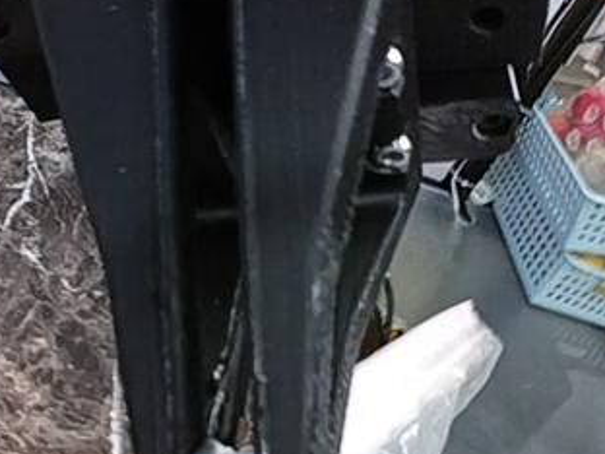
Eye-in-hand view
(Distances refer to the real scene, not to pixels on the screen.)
From the spot at pixel column 284, row 237 to the spot at pixel column 117, row 291 it is 0.021 m.
The distance between the camera and the spot at pixel column 169, row 173 comes out to 0.077 m.
Of the spot at pixel column 501, row 88 and the spot at pixel column 189, row 24, the more distant from the viewpoint is the spot at pixel column 501, row 88.
